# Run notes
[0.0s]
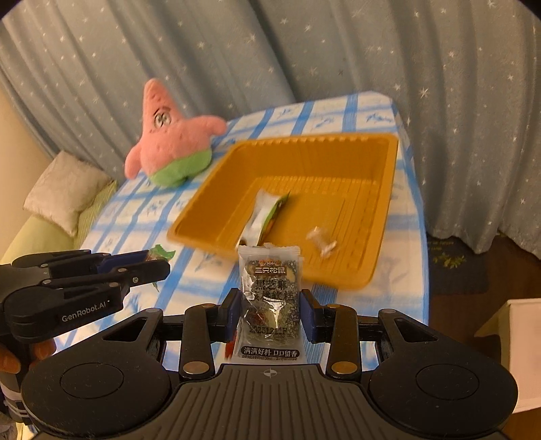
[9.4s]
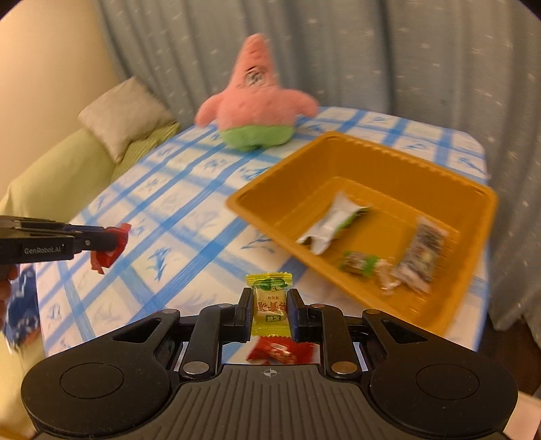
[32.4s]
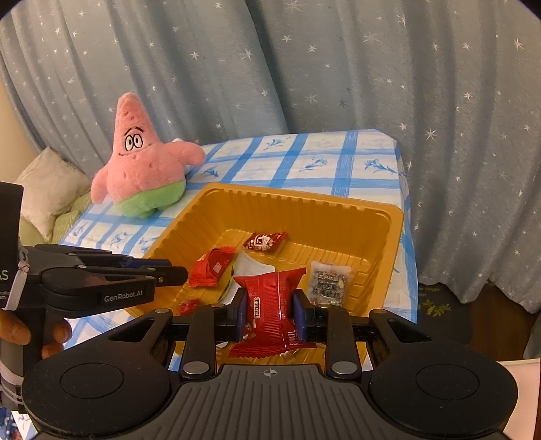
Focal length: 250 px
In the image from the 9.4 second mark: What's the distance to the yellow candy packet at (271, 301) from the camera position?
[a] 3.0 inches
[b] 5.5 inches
[b] 5.5 inches
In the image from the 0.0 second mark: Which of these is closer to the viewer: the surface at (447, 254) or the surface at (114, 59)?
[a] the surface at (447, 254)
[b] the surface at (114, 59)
[b] the surface at (114, 59)
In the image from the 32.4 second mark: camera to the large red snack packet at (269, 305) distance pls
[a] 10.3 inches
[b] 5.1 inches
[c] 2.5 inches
[b] 5.1 inches
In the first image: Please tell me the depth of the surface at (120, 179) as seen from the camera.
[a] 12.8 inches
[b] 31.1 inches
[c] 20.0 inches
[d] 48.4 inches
[d] 48.4 inches
